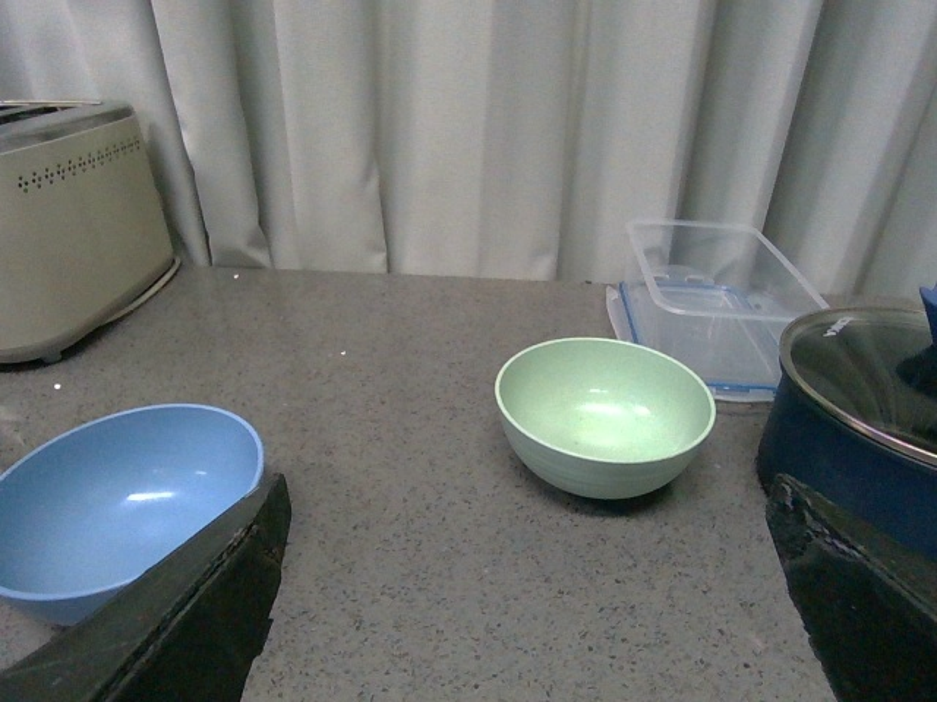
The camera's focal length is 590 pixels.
fingertips to the blue bowl near (119, 490), forward component along the tool axis only?
(1) 18.9 cm
(2) 28.6 cm
(3) 12.4 cm
(4) 8.2 cm
Answer: 1
To aim straight at the blue bowl near (119, 490), how far up or down in the gripper's own frame should the gripper travel?
(1) down: 17.8 cm
(2) up: 17.8 cm
Answer: 1
distance left right from fingers to the green bowl near (606, 417)?
(1) left: 9.1 cm
(2) right: 9.1 cm
Answer: 2
What's the approach-axis offset to the green bowl near (606, 417) from the fingertips?
(1) 26.9 cm
(2) 10.8 cm
(3) 42.5 cm
(4) 17.0 cm
Answer: 1
The blue bowl near (119, 490): left or right of the hand?
(1) left
(2) right
Answer: 1
